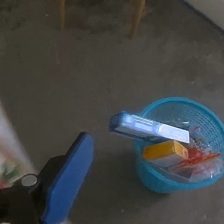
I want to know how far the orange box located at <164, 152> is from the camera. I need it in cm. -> 45.7cm
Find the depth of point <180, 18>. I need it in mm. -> 1177mm
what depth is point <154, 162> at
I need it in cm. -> 48.2cm
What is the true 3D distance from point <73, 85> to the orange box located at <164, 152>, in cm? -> 49.8cm
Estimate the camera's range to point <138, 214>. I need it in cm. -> 62.1cm
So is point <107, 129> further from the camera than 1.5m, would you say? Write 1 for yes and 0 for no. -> 0
